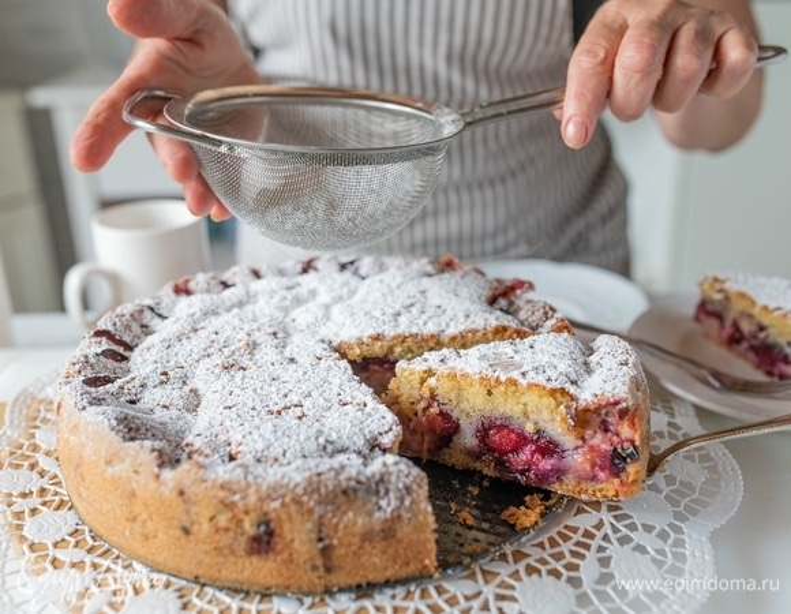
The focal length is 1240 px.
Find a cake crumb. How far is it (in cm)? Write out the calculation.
Location: (528, 512)
Endpoints: (506, 521), (558, 495)
Apparent size = sqrt((558 - 506)^2 + (521 - 495)^2) = 58 px
True size: about 2.6 cm
Depth = focal length * true size / apparent size = 1240 * 2.6 / 58 = 55.6 cm
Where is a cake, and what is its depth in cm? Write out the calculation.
Location: (277, 416)
Endpoints: (64, 482), (629, 355)
Apparent size = sqrt((629 - 64)^2 + (482 - 355)^2) = 579 px
True size: about 25.4 cm
Depth = focal length * true size / apparent size = 1240 * 25.4 / 579 = 54.4 cm
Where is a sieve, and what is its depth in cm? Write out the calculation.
Location: (325, 150)
Endpoints: (134, 123), (783, 52)
Apparent size = sqrt((783 - 134)^2 + (123 - 52)^2) = 653 px
True size: about 32.8 cm
Depth = focal length * true size / apparent size = 1240 * 32.8 / 653 = 62.3 cm
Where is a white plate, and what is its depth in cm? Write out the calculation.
Location: (578, 289)
Endpoints: (478, 264), (644, 310)
Apparent size = sqrt((644 - 478)^2 + (310 - 264)^2) = 172 px
True size: about 10.6 cm
Depth = focal length * true size / apparent size = 1240 * 10.6 / 172 = 76.4 cm
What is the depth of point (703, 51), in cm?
60.3
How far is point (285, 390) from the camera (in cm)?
56.3
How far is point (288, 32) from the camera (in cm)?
79.5
